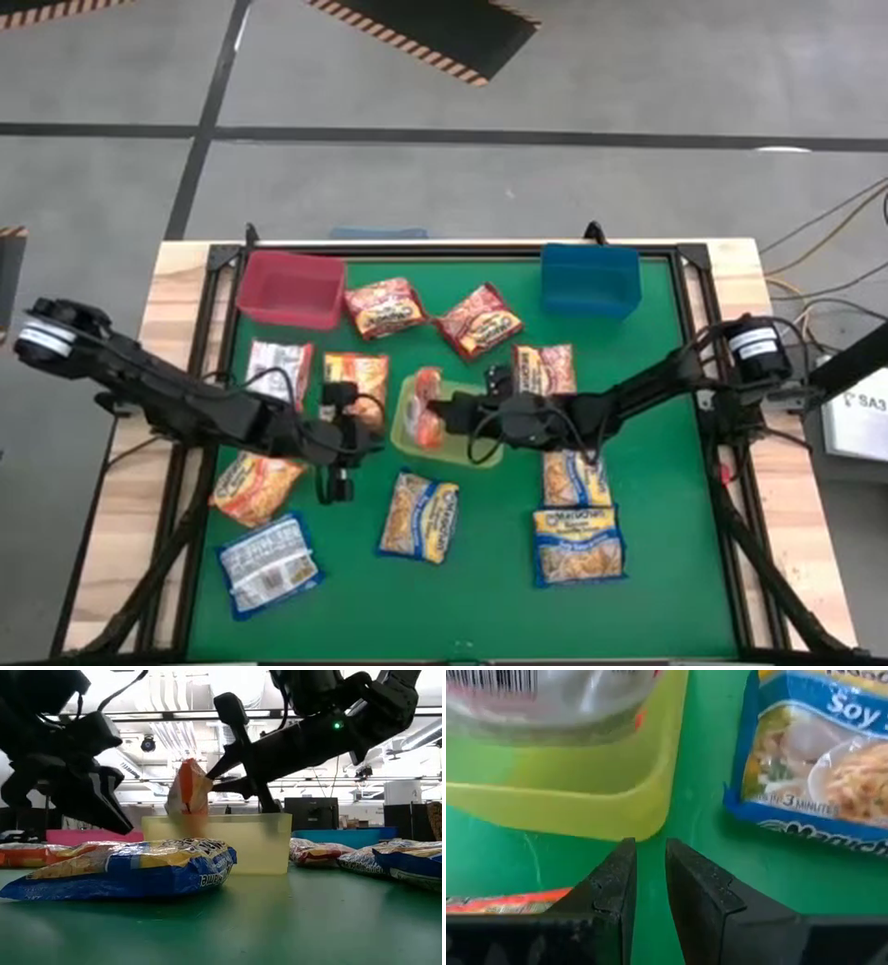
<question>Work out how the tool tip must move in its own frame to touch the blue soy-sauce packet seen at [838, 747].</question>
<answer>8.4 centimeters right / 3.0 centimeters up / 3.6 centimeters forward</answer>
